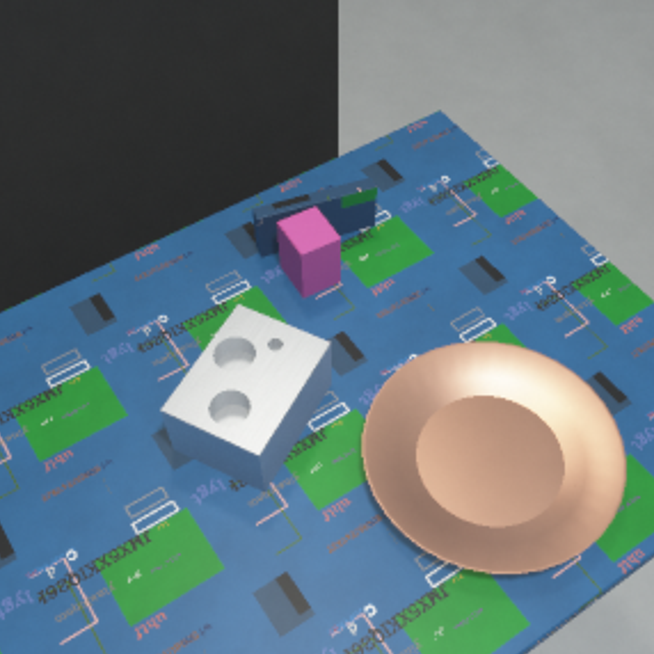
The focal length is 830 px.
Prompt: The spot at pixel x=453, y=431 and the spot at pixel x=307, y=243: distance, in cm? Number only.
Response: 24.0

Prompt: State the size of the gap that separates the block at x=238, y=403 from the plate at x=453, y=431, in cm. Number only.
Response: 5.1

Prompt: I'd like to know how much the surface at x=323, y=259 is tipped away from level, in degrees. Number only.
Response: 89

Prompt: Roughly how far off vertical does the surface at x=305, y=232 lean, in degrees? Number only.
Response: 89

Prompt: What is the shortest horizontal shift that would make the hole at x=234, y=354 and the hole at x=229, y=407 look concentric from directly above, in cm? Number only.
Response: 5.8

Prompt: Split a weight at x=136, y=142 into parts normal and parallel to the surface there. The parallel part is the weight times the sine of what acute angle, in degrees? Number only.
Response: 90

